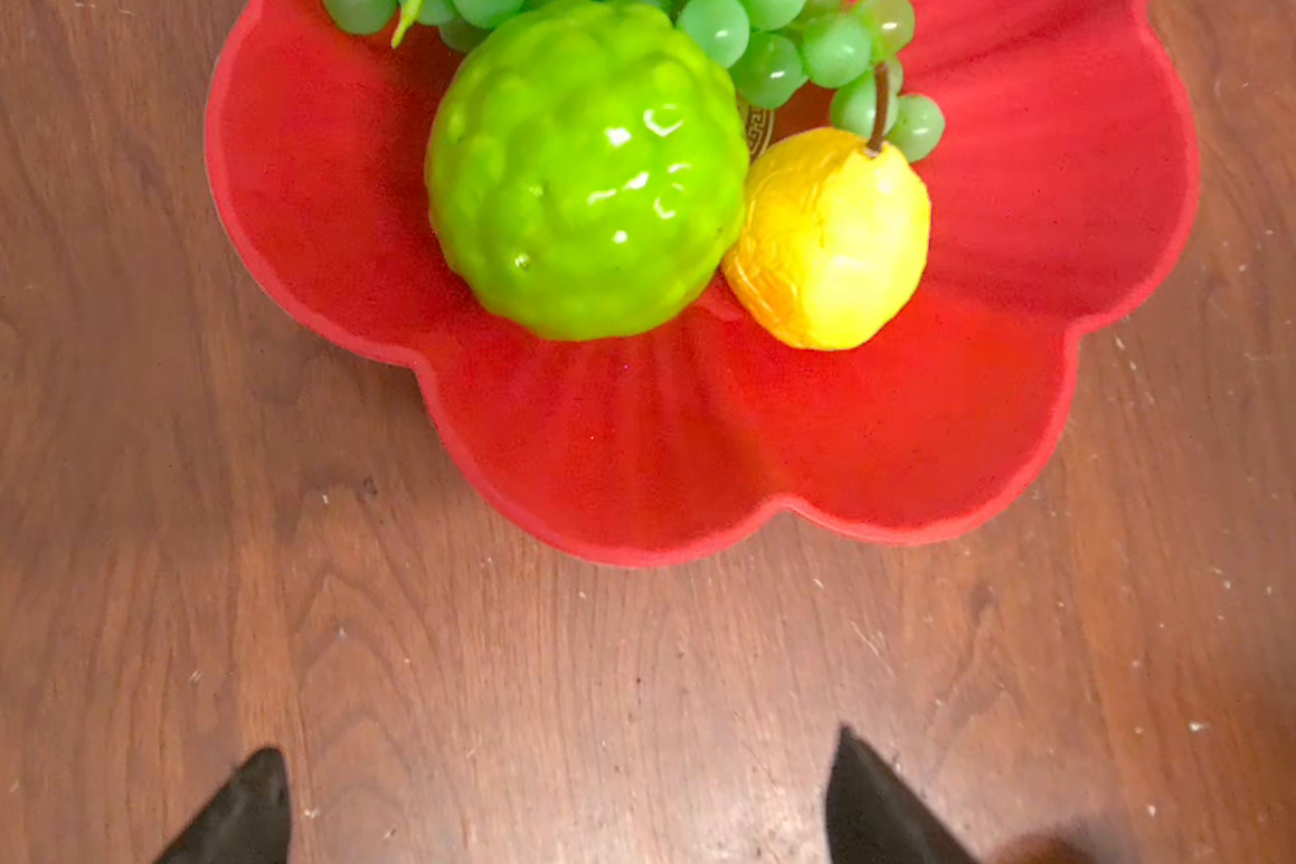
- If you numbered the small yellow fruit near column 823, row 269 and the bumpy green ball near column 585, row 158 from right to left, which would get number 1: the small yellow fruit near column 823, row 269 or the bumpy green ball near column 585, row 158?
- the small yellow fruit
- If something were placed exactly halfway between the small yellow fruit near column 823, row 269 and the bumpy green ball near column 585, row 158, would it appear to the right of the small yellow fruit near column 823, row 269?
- no
